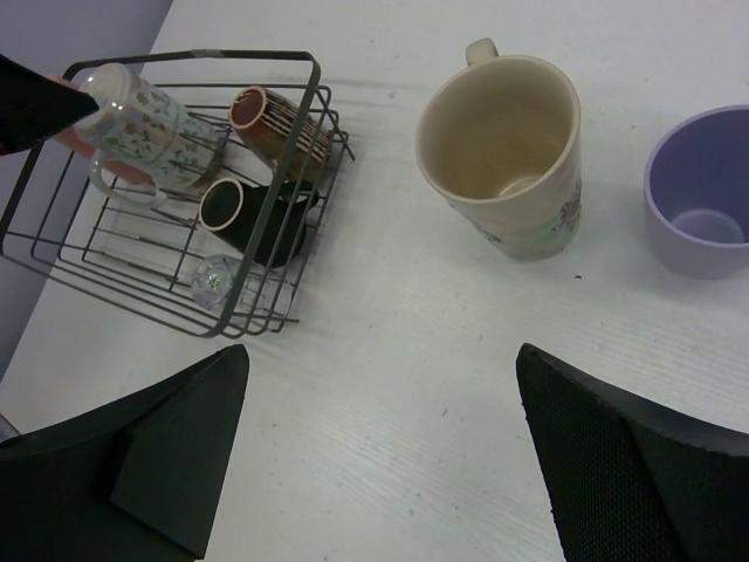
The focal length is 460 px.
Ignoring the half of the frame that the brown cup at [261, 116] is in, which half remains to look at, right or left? right
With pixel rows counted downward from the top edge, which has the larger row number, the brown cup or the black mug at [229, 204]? the black mug
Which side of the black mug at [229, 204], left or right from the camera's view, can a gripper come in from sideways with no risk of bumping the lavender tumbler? left
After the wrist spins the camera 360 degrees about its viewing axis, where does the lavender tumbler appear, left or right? right
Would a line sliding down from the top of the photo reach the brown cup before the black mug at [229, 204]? yes
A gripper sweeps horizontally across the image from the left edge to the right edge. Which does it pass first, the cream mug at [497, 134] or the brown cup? the brown cup
